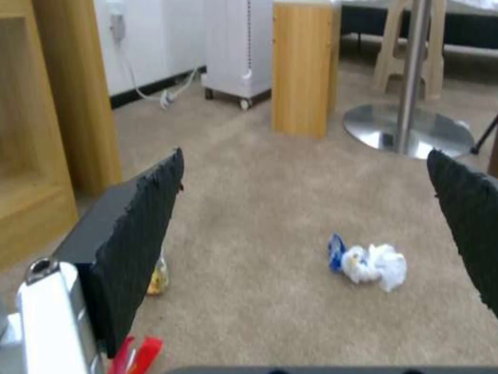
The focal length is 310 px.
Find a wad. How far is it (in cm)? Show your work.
Pixel: (371, 261)
Edges: (329, 252), (406, 273)
Size in pixels = √((406 - 329)² + (273 - 252)²) = 80 px
True size ≈ 17.7 cm
Depth = focal length × true size / size in pixels = 310 × 17.7 / 80 = 68.6 cm
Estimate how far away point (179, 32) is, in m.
1.915
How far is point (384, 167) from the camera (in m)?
1.153
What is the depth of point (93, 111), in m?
0.813
